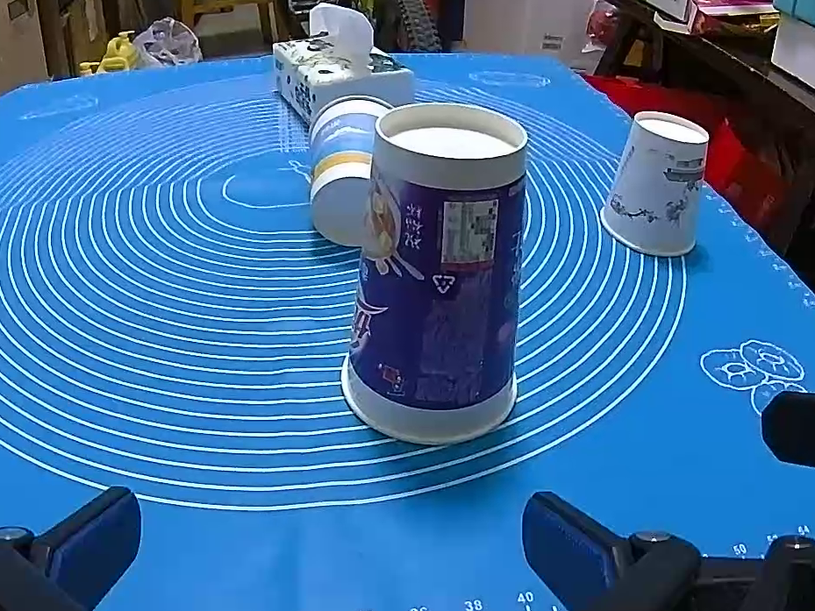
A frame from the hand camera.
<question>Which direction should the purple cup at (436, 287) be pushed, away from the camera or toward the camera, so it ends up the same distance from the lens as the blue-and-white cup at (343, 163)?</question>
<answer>Away from the camera</answer>
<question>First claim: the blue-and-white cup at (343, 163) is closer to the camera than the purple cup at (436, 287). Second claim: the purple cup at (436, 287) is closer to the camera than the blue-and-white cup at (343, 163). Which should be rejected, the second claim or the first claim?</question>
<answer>The first claim</answer>
